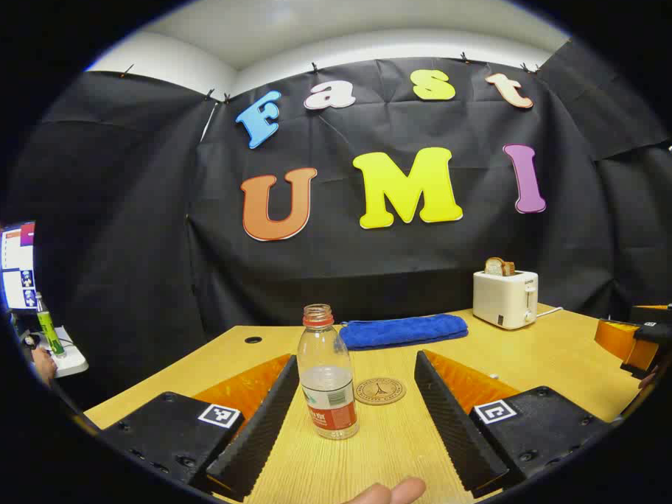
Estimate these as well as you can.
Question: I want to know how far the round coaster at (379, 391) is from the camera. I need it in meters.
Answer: 0.308m

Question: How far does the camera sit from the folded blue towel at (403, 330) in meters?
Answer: 0.526m

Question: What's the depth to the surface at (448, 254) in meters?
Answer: 0.661m

